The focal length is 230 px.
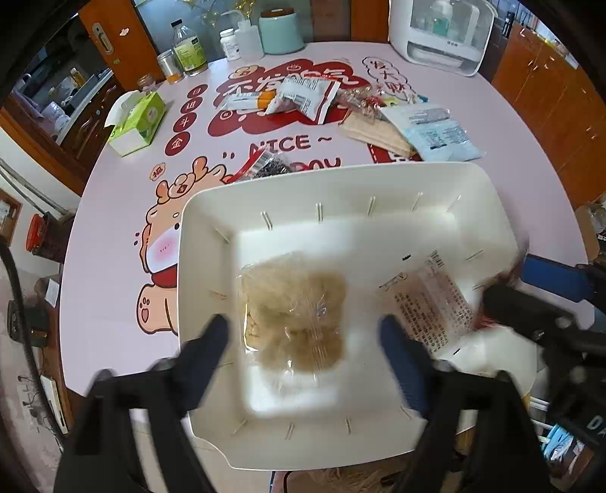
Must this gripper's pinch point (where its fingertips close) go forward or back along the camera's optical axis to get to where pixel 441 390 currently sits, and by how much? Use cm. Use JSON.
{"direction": "back", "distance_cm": 7.4}

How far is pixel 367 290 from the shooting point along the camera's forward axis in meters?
0.241

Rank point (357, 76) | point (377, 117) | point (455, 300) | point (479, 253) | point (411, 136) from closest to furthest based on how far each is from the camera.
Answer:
1. point (455, 300)
2. point (479, 253)
3. point (411, 136)
4. point (377, 117)
5. point (357, 76)

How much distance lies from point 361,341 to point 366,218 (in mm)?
140

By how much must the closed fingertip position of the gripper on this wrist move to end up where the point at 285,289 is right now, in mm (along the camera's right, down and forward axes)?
(-16, -2, 102)

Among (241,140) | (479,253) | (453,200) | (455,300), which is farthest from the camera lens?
(241,140)

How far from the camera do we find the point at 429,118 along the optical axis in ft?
0.899

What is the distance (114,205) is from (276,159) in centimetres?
32.0

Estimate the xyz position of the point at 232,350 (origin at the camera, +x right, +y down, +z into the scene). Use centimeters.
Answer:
(-7.4, 10.1, 23.0)

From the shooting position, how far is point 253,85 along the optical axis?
392 millimetres

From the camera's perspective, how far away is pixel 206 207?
0.213m

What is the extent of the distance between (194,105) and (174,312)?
434mm

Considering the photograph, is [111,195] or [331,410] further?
[111,195]

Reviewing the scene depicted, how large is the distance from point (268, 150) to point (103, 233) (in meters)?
0.334

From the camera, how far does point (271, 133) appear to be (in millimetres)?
331

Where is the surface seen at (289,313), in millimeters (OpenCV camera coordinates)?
(-12, 55, 224)

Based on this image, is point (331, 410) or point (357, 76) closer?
point (331, 410)

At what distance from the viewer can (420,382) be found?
65 millimetres

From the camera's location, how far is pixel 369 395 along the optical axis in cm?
20.5

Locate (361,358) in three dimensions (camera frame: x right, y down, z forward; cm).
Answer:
(6.2, 10.5, 22.0)

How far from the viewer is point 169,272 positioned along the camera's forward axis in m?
0.272

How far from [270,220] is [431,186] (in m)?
0.187

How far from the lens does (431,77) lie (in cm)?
37.5

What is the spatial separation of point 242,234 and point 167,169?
0.700 feet

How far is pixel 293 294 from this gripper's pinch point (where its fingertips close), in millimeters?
104

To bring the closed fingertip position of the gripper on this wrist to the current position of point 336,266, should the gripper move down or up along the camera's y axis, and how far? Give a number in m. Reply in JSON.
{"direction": "up", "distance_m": 0.024}

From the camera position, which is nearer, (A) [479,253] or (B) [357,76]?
(A) [479,253]
